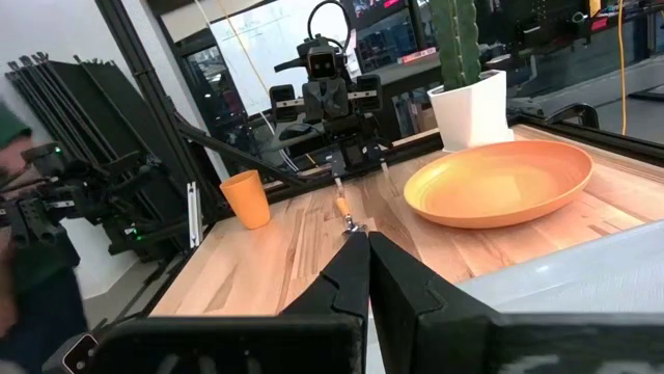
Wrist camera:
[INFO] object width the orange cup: 7 centimeters
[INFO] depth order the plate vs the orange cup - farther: the orange cup
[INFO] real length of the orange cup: 12 centimeters
